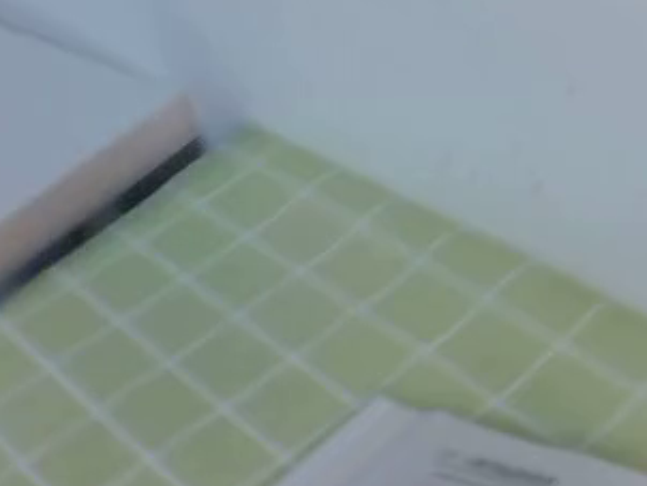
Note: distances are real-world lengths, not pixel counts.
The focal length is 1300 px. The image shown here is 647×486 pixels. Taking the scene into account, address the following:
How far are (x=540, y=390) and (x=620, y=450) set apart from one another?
46mm

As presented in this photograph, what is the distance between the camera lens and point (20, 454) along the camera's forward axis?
568mm

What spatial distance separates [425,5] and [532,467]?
18.0 cm

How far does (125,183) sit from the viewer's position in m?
0.79

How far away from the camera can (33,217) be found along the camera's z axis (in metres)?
0.75

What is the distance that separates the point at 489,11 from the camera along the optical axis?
18.69 inches

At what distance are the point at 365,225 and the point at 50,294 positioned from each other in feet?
0.52

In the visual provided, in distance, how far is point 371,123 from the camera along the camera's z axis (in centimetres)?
59.3

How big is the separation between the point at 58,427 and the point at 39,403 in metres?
0.02

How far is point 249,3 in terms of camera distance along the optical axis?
0.61 meters

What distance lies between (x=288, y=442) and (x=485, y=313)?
0.330 feet

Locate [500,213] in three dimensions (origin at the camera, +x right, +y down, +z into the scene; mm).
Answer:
(76, -13, 561)

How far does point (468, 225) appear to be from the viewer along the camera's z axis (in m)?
0.59

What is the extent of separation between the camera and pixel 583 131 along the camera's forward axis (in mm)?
478

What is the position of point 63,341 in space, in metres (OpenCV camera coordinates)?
(-0.121, 0.047, 0.619)

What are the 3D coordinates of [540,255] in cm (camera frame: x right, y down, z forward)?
(9.4, 0.5, 55.9)

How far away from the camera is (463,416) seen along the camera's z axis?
510 millimetres

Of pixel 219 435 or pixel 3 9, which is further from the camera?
pixel 3 9

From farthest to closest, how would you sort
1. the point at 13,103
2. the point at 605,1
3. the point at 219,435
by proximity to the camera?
the point at 13,103
the point at 219,435
the point at 605,1

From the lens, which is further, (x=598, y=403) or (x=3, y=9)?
(x=3, y=9)

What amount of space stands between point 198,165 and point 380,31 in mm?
187

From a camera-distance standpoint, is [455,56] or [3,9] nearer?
[455,56]

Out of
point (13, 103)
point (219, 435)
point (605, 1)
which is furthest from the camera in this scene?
point (13, 103)
